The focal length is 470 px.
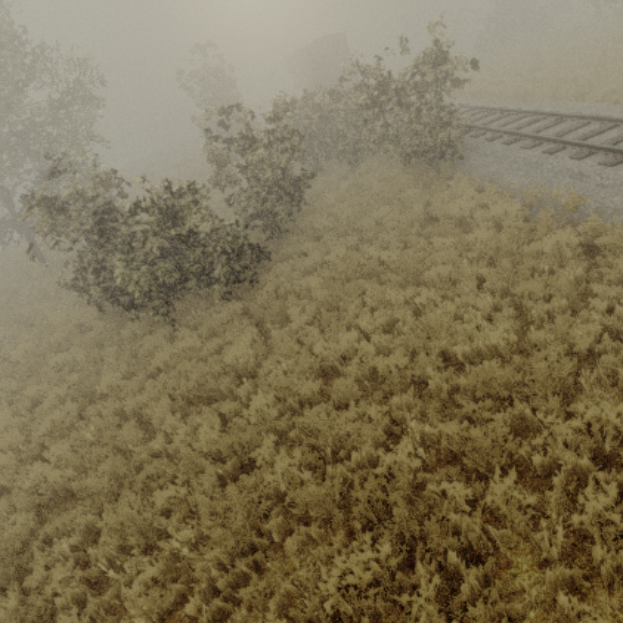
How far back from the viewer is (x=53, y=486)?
861 cm

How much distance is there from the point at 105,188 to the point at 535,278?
10.5 metres

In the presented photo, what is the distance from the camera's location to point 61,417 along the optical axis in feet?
33.4

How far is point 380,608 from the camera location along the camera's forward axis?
4845 mm

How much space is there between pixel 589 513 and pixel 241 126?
32.9 metres

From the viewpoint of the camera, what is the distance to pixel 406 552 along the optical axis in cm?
523

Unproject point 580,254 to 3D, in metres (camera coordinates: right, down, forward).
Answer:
(4.91, -1.05, 8.13)

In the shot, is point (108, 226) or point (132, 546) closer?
point (132, 546)

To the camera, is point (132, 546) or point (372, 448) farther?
point (132, 546)

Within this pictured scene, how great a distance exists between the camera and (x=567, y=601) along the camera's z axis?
415 cm

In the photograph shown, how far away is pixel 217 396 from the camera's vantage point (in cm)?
906

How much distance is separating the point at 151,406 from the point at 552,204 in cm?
913

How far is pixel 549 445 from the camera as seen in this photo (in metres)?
5.60

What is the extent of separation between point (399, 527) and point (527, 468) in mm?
1657

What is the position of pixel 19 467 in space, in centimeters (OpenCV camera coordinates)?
(-527, 278, 946)

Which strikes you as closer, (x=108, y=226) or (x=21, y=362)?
(x=108, y=226)

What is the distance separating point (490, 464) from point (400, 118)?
11.0 meters

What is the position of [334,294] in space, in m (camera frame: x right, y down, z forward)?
(0.52, -0.40, 10.04)

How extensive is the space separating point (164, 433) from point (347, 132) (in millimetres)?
13929

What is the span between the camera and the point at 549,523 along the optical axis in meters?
4.75

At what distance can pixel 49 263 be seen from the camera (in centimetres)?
2363

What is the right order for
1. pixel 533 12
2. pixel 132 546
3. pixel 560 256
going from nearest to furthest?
pixel 132 546 → pixel 560 256 → pixel 533 12

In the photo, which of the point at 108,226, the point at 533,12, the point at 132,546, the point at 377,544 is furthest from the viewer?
the point at 533,12
